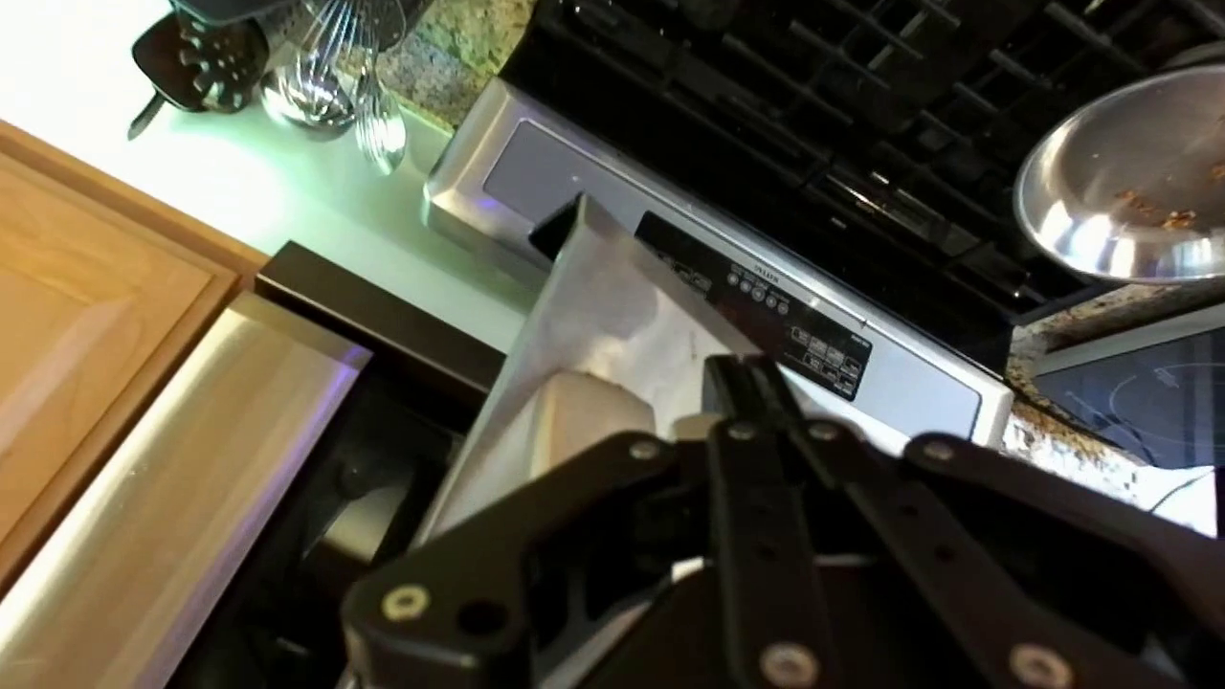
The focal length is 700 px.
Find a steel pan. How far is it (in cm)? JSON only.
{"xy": [1110, 205], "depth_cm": 72.8}
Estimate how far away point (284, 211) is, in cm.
78.0
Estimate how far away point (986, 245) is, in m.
0.89
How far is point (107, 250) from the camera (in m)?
0.44
